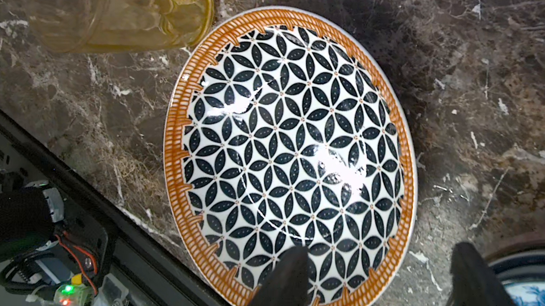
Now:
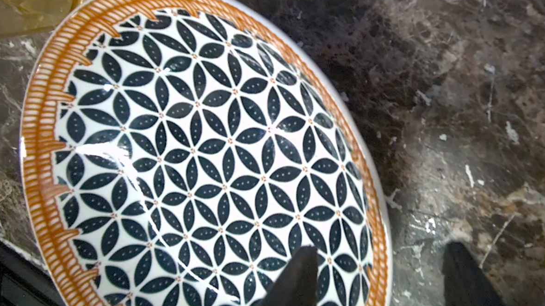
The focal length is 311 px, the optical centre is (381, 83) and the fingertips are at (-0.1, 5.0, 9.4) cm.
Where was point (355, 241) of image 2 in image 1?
[391, 185]
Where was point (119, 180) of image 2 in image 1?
[221, 151]
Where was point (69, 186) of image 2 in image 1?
[189, 152]
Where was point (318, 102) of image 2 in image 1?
[368, 84]
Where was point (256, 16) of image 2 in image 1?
[334, 25]
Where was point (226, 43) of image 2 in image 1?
[307, 48]
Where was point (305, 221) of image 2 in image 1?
[354, 177]
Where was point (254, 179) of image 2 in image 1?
[318, 147]
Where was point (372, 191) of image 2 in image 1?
[405, 142]
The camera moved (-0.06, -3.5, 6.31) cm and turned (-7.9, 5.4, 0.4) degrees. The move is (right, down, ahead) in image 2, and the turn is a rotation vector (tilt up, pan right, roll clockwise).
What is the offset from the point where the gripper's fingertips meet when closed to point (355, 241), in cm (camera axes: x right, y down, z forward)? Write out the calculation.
Match in image 1: (391, 185)
Lens distortion: small
With the camera's turn undone = (391, 185) rotated by (7.9, -5.4, -0.4) degrees = (362, 139)
Disparity in y = 139 - 241 = -102 px
Pixels from centre = 139 - 83 = 56 px
Depth = (focal length × move down - pixels from centre × move ahead) / disparity = (311 × (-3.5) - 56 × 6.31) / (-102) = (-1088.5 - 353.36) / (-102) = -1441.86 / (-102) = 14.1 cm
Right of the camera ≈ -1.2 cm
Down from the camera ≈ 6.7 cm
From the fingertips = (right, down, depth) - fingertips = (-1.2, 6.7, 14.1) - (-0.1, 5.0, 9.4) = (-1.1, 1.7, 4.7) cm
Between the fingers? no
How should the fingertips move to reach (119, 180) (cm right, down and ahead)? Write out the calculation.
Match in image 1: (221, 151)
Lens distortion: small
With the camera's turn undone = (221, 151) rotated by (7.9, -5.4, -0.4) degrees = (186, 111)
Disparity in y = 111 - 180 = -69 px
Pixels from centre = 111 - 83 = 28 px
Depth = (focal length × move down - pixels from centre × move ahead) / disparity = (311 × (-3.5) - 28 × 6.31) / (-69) = (-1088.5 - 176.68) / (-69) = -1265.18 / (-69) = 18.3 cm
Right of the camera ≈ -15.5 cm
Down from the camera ≈ 5.4 cm
From the fingertips = (right, down, depth) - fingertips = (-15.5, 5.4, 18.3) - (-0.1, 5.0, 9.4) = (-15.4, 0.4, 8.9) cm
Between the fingers? no
